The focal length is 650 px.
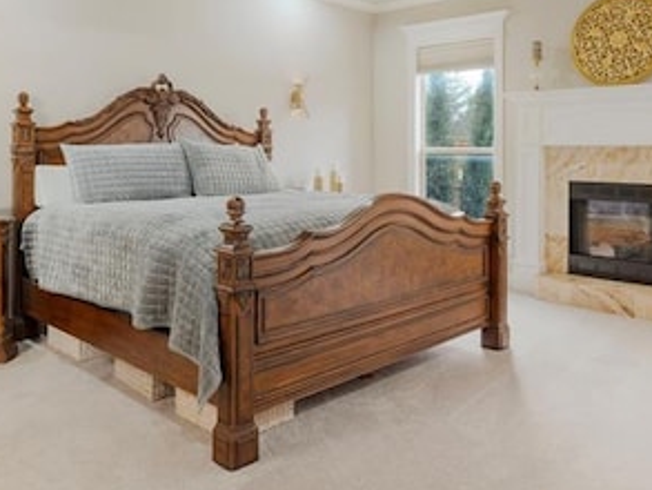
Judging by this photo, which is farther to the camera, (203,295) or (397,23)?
(397,23)

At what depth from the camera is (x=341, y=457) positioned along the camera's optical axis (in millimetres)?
2571

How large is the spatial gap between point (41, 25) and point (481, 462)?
356 cm

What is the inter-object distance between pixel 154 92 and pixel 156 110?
129mm

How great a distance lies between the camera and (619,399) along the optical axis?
3137mm

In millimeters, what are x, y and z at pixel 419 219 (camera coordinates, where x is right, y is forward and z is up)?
(482, 3341, 144)

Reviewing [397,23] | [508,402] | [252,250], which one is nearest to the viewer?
[252,250]

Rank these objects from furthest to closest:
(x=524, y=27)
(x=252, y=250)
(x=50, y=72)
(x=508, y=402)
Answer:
(x=524, y=27), (x=50, y=72), (x=508, y=402), (x=252, y=250)

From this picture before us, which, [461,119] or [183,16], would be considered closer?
[183,16]

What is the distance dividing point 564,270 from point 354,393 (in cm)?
263

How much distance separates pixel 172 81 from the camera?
4714 mm

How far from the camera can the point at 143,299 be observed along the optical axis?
9.07 feet

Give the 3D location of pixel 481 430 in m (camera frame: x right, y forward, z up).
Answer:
(0.64, 2.80, -0.75)

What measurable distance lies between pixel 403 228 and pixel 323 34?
123 inches

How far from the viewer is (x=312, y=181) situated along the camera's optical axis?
579cm

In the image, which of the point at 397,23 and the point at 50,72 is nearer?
the point at 50,72

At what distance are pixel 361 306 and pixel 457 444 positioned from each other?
0.72 metres

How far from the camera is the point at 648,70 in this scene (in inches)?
175

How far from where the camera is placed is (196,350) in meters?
2.54

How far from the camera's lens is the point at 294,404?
3020mm

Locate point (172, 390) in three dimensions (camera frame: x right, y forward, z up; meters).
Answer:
(-0.73, 3.20, -0.67)

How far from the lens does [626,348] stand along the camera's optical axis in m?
3.90

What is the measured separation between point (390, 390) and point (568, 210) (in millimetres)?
2600
